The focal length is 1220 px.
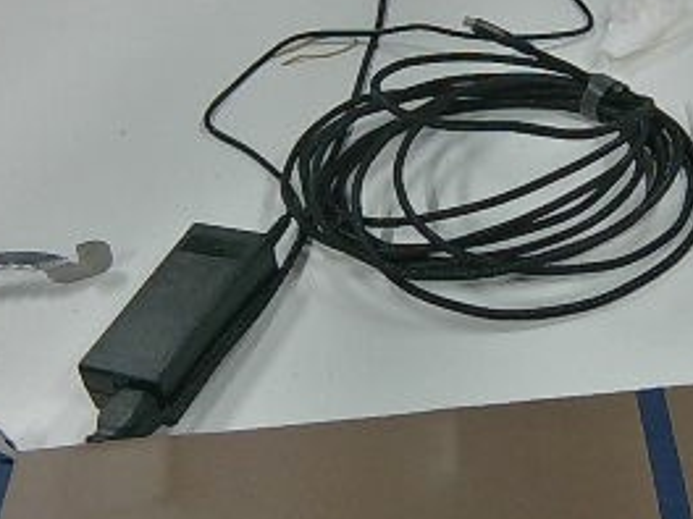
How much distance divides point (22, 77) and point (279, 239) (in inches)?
11.49

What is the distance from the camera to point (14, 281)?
2.239 feet

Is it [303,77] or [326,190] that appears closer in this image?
[326,190]

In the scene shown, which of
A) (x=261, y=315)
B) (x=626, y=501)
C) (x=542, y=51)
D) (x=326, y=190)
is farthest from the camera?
(x=542, y=51)

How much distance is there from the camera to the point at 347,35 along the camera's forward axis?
0.828 meters

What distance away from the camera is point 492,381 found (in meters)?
0.564

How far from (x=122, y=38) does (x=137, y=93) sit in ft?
0.258

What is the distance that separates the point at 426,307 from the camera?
1.994 ft

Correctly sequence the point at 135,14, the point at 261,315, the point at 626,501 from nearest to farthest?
the point at 626,501 < the point at 261,315 < the point at 135,14

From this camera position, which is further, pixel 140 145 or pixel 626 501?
pixel 140 145

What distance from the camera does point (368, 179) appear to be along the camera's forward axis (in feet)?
2.263

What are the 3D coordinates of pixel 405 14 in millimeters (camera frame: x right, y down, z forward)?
(40, -169, 838)

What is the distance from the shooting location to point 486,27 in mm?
783

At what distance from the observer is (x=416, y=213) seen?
0.635 m

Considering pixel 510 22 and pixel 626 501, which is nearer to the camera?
pixel 626 501

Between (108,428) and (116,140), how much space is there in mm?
268

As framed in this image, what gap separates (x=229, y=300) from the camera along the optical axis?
23.59 inches

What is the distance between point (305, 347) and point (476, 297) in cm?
8.7

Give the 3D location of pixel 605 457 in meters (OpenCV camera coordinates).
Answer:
(0.090, 0.069, 0.419)

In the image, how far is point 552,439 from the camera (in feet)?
1.409

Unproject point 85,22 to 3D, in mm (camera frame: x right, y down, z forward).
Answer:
(-185, -170, 903)

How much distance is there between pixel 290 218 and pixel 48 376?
145 millimetres

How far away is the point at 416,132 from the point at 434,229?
0.085 m
